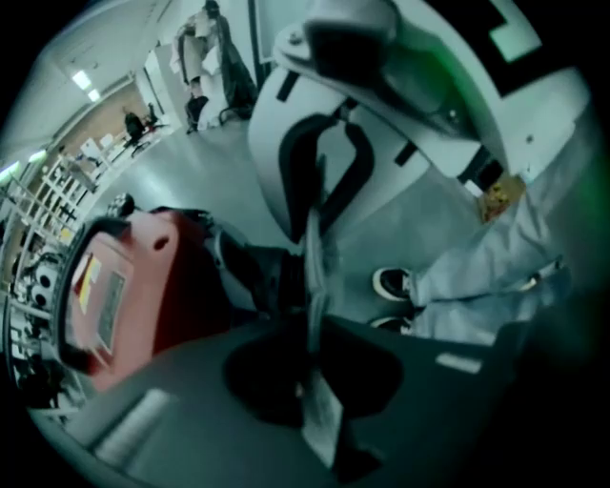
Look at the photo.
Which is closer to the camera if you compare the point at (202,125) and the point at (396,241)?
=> The point at (396,241) is closer.
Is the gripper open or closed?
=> The gripper appears to be closed, as its jaws meet around a thin, flat object.
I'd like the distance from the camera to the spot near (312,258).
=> Close to 9.0 cm.
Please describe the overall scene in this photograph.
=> The photograph is a fisheye view of an indoor workspace, with a smooth grey floor, ceiling lights and equipment-laden shelving along the left side. A large red and black object stands at the left of the foreground, while dark gripper parts and pale machinery occupy the centre. The legs and dark shoes of someone in light trousers are visible on the right, and garments hang in the background.
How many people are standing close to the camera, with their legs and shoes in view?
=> There is one person standing close to the camera.
